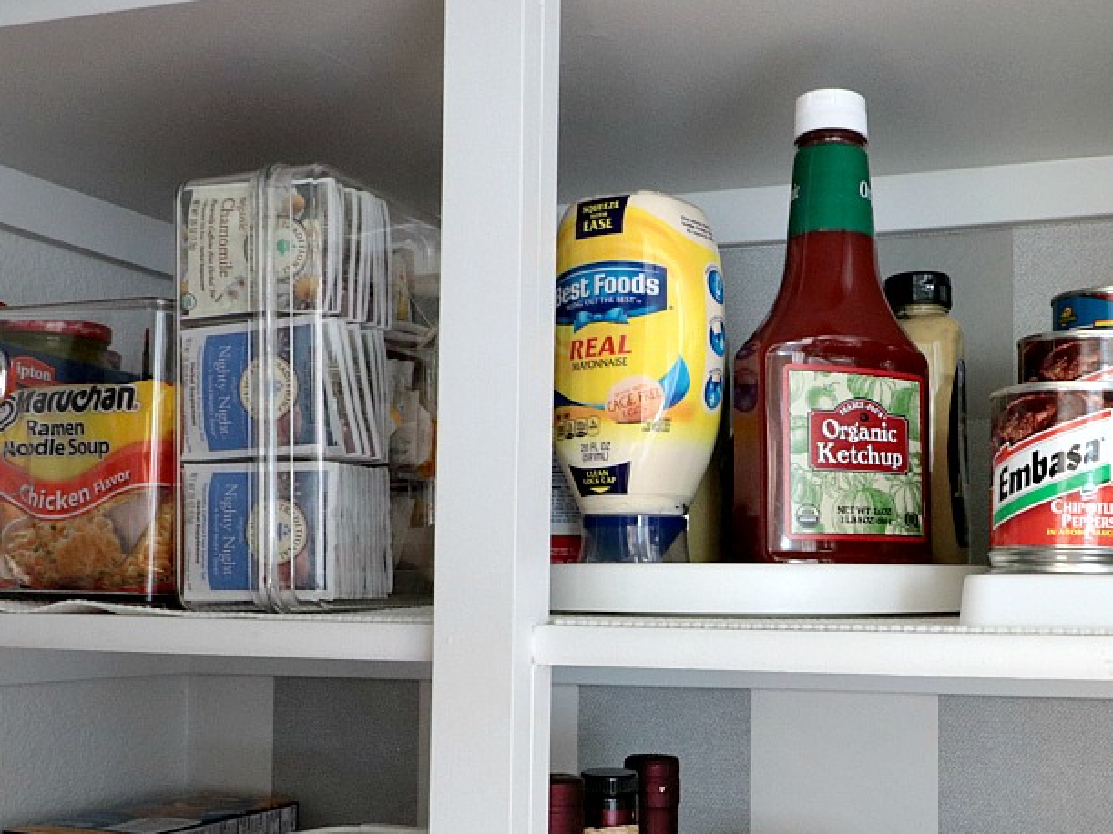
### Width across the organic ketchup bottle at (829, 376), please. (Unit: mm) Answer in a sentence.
The organic ketchup bottle at (829, 376) measures 87 mm across.

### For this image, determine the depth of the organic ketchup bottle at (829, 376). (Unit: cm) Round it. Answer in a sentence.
The organic ketchup bottle at (829, 376) is at a depth of 69 cm.

